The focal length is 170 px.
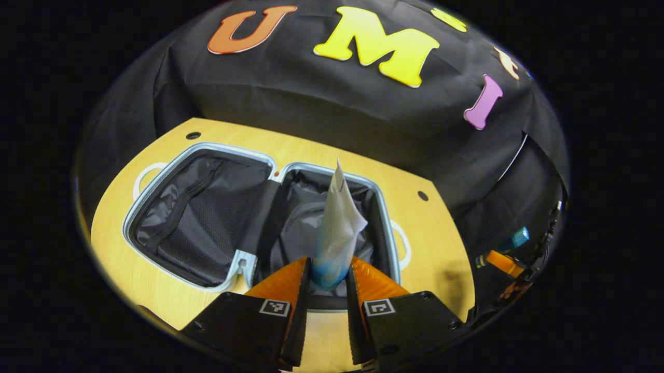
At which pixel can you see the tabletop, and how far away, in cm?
(423,196), 54.2 cm

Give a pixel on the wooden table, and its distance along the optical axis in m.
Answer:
(441, 243), 0.385 m

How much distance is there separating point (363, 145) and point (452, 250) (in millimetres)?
505

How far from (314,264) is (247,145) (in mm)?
441

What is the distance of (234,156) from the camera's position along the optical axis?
295mm

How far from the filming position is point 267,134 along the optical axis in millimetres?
498

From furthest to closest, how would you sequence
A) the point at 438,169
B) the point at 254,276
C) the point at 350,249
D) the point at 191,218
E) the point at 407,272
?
the point at 438,169 → the point at 407,272 → the point at 191,218 → the point at 254,276 → the point at 350,249

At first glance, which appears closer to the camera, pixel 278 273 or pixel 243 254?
pixel 278 273

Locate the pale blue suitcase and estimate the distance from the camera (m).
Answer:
(228, 150), 0.288 m

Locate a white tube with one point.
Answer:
(337, 223)

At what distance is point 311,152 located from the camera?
1.676 feet

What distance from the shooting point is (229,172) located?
27.6cm

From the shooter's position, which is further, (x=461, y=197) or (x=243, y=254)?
(x=461, y=197)

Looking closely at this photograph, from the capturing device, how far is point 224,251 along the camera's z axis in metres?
0.168

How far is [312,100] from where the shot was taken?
0.432 metres

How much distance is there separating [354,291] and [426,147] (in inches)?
24.45

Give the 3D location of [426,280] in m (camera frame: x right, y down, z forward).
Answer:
(0.220, 0.241, 0.277)

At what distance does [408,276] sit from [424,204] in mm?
318

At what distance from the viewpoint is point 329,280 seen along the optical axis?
106mm

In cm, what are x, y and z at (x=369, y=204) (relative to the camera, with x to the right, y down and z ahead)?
(8.6, 4.2, 36.0)

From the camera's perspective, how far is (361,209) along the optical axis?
0.367 m
